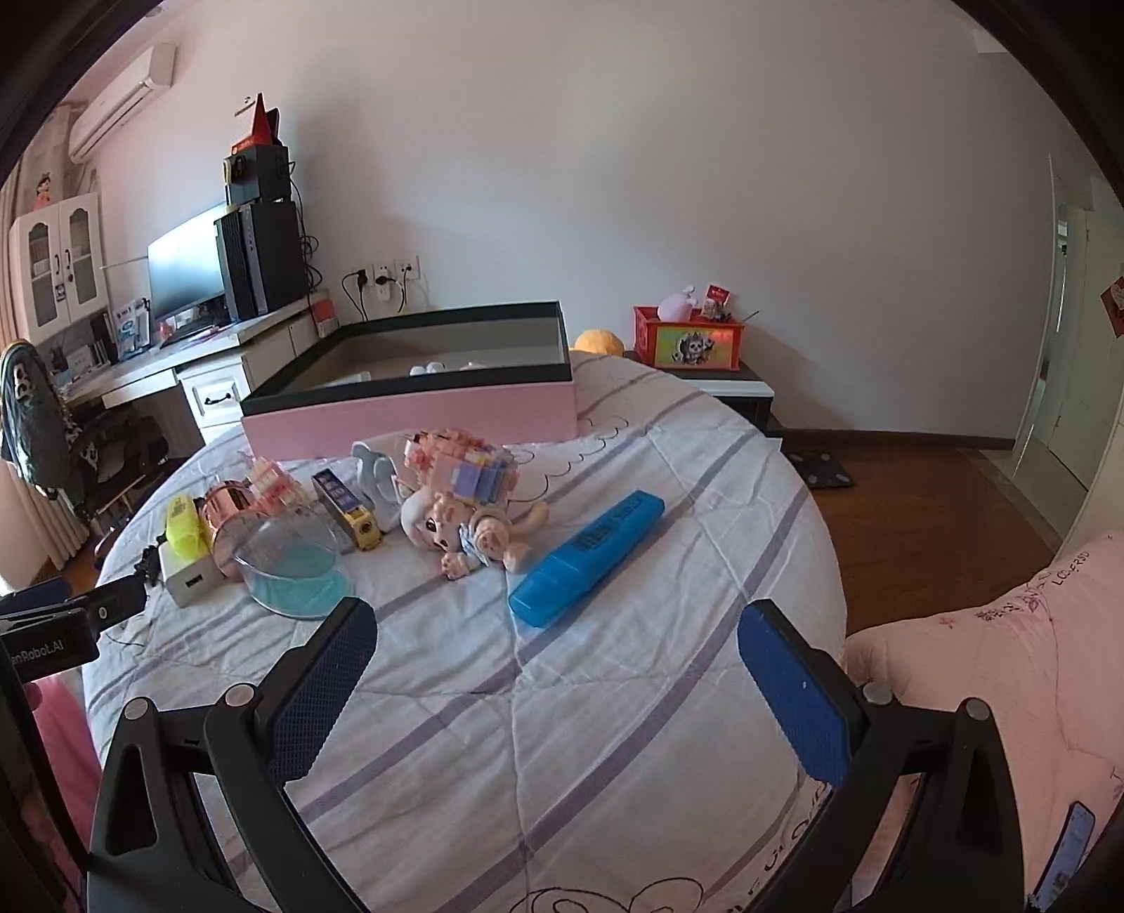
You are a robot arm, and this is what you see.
Query: From the camera's angle, does the blue marker at pixel (583,562) head right if it's pushed away from the yellow highlighter at pixel (185,537)?
[1] yes
[2] no
Result: 1
Query: Which way should I push the yellow highlighter at pixel (185,537) to get it farther from the yellow plush at pixel (595,340): right or left, from the camera's view?
[1] left
[2] right
Result: 1
Query: Is a left pan the correct fix for the pink box at pixel (349,388) being off-centre?
[1] no
[2] yes
Result: 2
Query: A helper must lay a rope straight from the camera to one object. Which requires the shortest rope, the yellow plush at pixel (595,340) or the blue marker at pixel (583,562)?
[1] the blue marker
[2] the yellow plush
Result: 1
